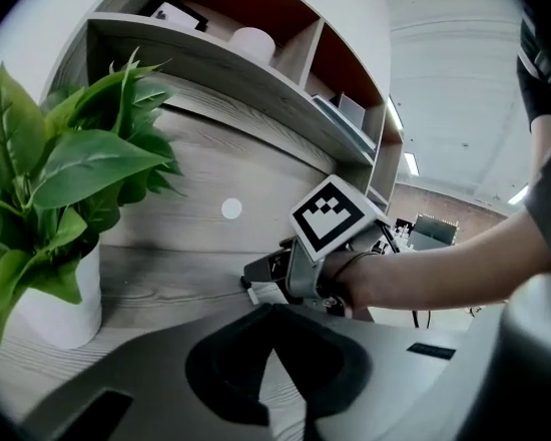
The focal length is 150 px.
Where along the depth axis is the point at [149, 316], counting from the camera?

0.130 meters

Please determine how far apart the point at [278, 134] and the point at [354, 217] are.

0.283 meters

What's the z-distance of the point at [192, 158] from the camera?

0.259 meters

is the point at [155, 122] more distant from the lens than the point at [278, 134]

No

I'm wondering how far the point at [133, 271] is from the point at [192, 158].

0.226 meters

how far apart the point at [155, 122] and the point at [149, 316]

0.305 meters

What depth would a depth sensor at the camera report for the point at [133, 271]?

0.181 meters

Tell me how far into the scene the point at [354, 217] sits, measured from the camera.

0.117 meters

